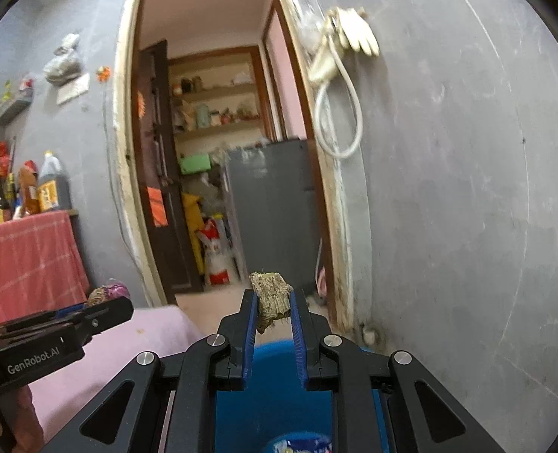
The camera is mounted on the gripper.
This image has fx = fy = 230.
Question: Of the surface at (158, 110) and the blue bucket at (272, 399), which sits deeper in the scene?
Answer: It's the surface at (158, 110).

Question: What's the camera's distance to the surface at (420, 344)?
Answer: About 574 millimetres.

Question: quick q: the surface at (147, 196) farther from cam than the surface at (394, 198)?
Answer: Yep.

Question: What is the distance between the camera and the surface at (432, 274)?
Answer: Depth: 526 millimetres.

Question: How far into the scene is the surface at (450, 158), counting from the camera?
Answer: Roughly 404 millimetres from the viewpoint.

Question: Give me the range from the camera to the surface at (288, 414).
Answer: I'd say 346 millimetres.

